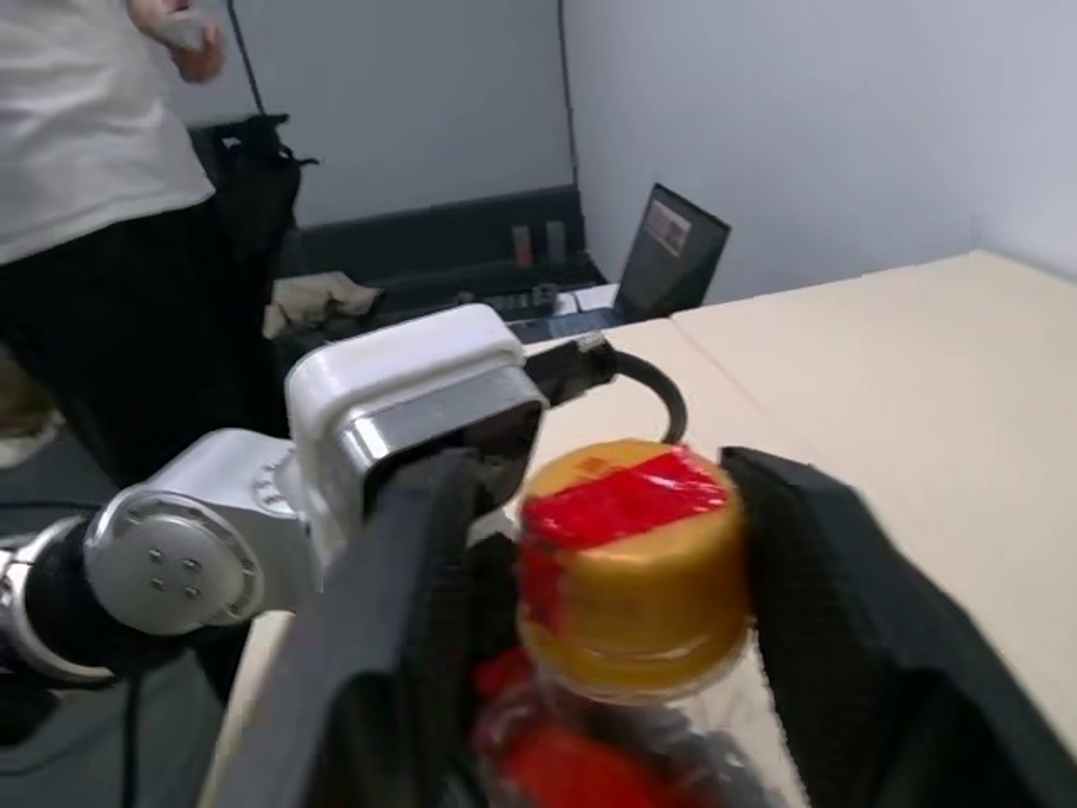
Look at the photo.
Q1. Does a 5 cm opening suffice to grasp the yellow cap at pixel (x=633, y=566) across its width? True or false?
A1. True.

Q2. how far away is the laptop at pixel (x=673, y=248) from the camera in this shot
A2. About 92.5 cm.

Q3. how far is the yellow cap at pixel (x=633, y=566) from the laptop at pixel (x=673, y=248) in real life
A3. About 89.6 cm.

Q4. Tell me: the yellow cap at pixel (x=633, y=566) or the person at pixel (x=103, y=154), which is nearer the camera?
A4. The yellow cap.

